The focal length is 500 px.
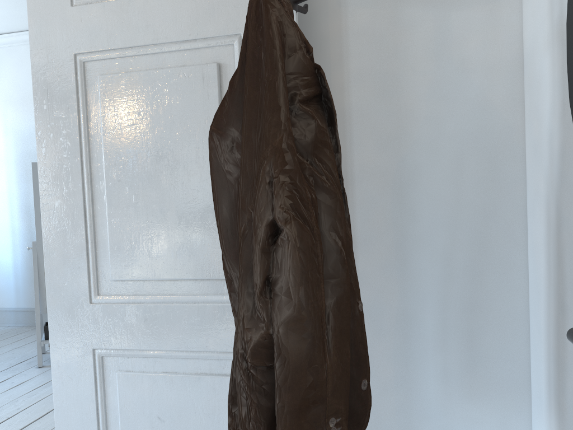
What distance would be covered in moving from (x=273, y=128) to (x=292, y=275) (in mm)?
202

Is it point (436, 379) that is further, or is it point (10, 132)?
point (10, 132)

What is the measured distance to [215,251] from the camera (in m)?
1.14

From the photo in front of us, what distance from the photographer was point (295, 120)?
0.74 m

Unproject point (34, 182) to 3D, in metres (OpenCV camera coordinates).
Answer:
(-1.90, -0.32, 3.74)

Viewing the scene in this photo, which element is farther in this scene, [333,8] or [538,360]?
[333,8]

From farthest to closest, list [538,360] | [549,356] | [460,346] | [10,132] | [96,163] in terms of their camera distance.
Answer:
[10,132] > [96,163] > [460,346] > [538,360] > [549,356]

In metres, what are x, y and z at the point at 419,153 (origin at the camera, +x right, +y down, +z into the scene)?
(0.30, -0.16, 1.11)

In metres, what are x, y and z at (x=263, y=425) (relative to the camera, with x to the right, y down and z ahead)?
(-0.03, 0.29, 0.71)

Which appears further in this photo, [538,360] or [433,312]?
[433,312]

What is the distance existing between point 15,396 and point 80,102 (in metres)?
2.55

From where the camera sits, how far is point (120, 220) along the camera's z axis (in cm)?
119

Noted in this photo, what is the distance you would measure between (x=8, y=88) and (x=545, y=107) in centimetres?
516

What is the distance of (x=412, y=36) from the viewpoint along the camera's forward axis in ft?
3.62

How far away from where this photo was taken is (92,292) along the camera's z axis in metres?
1.22

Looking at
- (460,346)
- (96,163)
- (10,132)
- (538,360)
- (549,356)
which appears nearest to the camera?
(549,356)

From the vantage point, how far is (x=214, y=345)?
1.15 metres

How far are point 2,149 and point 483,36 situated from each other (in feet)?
16.4

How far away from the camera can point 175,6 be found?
1.13 meters

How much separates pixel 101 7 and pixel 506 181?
3.32 ft

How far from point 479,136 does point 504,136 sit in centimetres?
5

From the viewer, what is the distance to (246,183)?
2.39ft

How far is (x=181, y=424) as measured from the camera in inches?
46.6
